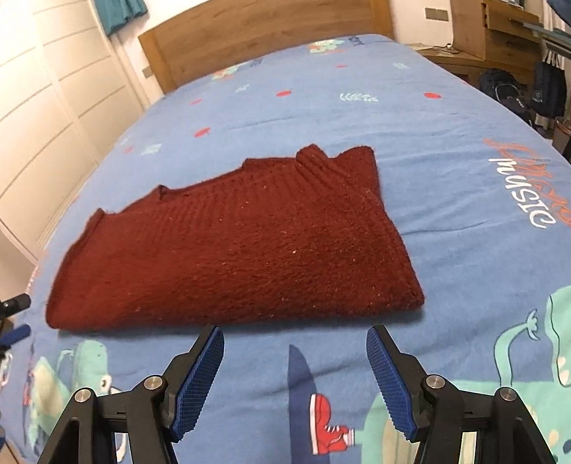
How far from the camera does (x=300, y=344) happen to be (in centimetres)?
20.6

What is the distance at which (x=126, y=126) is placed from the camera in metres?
1.54

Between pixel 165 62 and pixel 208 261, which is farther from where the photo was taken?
pixel 165 62

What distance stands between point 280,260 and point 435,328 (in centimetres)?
14.4

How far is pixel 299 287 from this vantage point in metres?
0.21

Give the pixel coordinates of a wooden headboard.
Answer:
[269, 22]

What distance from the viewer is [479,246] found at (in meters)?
0.21

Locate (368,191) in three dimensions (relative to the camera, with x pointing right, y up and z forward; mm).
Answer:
(84, 43, 261)

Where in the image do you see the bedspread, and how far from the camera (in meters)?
[432,137], 0.361 meters

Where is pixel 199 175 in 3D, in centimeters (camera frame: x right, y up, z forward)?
(-15.4, 10.4, 45.4)

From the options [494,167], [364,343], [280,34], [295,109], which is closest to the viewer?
[364,343]

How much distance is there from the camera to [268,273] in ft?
0.73

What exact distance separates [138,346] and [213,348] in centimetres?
21.7

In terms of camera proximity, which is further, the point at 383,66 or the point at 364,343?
the point at 383,66

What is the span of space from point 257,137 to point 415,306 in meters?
0.43

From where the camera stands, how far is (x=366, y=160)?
0.30 metres

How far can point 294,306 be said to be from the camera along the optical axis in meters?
0.20

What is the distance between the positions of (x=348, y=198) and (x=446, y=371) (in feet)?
0.61

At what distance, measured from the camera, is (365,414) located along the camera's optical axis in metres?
0.15
